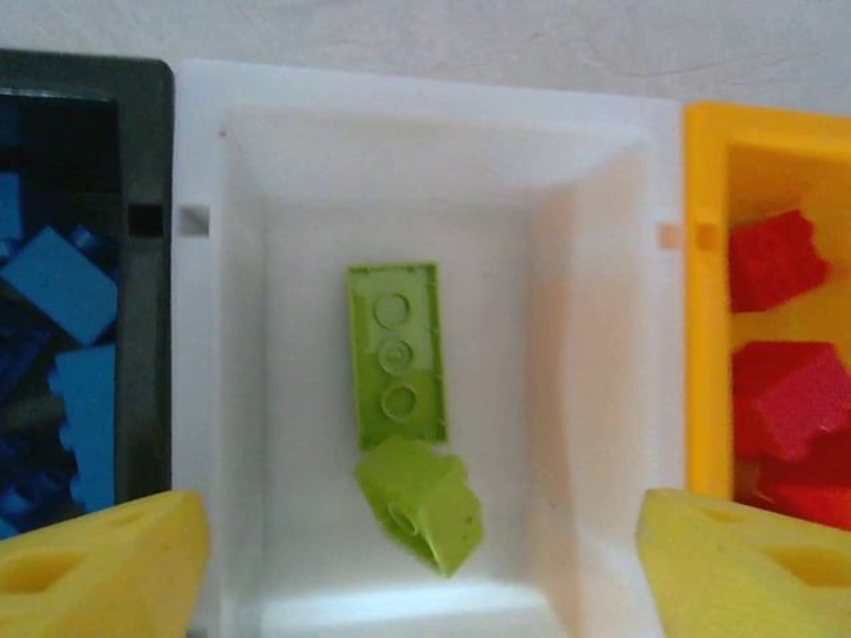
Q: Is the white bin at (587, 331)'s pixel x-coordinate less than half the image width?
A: no
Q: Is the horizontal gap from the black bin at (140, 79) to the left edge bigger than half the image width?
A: no
